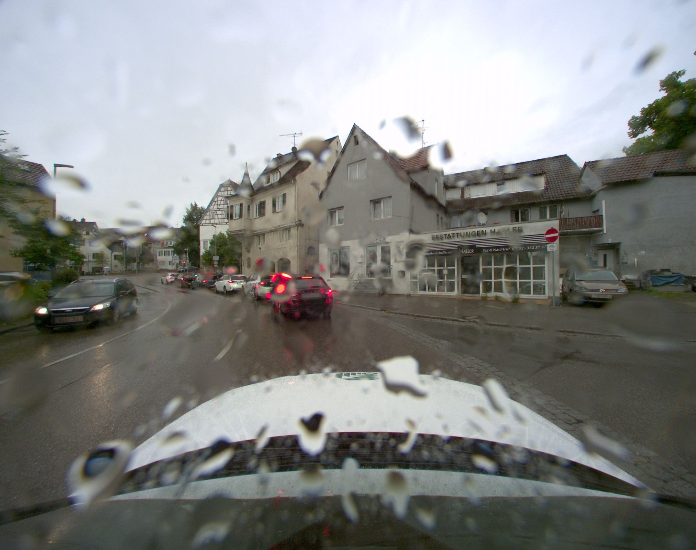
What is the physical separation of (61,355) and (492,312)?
538 inches

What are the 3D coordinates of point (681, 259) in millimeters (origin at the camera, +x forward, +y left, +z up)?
(16282, -20571, 841)

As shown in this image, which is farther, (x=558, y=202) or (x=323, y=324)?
(x=558, y=202)

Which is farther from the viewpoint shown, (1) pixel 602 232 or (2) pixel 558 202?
(2) pixel 558 202

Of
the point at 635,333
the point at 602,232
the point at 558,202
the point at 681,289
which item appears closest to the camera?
the point at 635,333

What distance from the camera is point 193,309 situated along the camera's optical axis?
11.6 metres

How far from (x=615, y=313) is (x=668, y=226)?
13586 mm

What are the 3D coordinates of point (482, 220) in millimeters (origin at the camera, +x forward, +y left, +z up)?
(21389, -10671, 4273)

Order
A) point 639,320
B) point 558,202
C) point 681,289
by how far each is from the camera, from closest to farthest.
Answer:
point 639,320 < point 681,289 < point 558,202

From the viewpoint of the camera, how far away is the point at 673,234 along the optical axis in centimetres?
1643

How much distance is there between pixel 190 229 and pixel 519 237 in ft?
252

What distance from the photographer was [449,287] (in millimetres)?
14503

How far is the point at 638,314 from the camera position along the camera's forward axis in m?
9.11

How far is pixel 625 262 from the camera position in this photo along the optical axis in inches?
692

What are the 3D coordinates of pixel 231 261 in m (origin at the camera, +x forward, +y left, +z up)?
(36.37, 16.92, 1.62)

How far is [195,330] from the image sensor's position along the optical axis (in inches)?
287

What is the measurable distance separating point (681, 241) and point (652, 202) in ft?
9.41

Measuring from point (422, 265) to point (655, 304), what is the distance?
10.2 m

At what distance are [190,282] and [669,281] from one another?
3882 cm

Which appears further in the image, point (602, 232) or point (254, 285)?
point (602, 232)

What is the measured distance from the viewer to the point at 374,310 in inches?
402

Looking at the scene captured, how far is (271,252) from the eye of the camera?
2467 cm

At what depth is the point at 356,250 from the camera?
18.1 m
